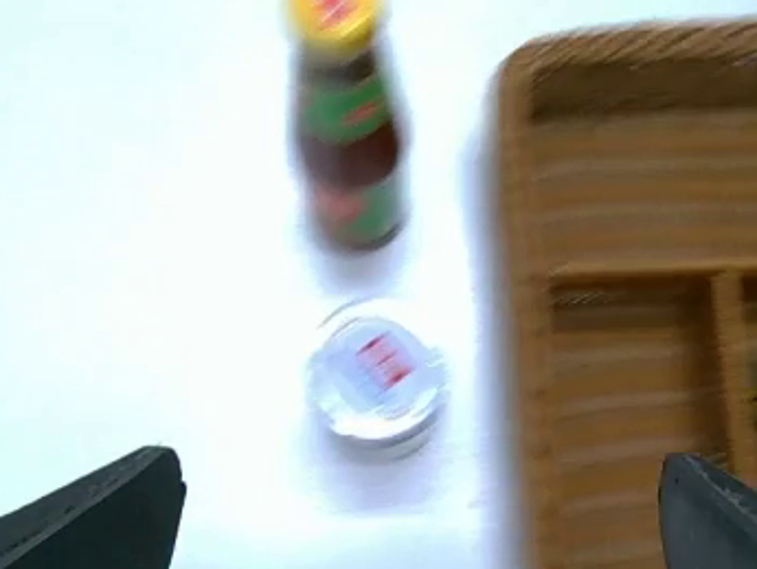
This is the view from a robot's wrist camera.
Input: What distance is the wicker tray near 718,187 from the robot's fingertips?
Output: 387 mm
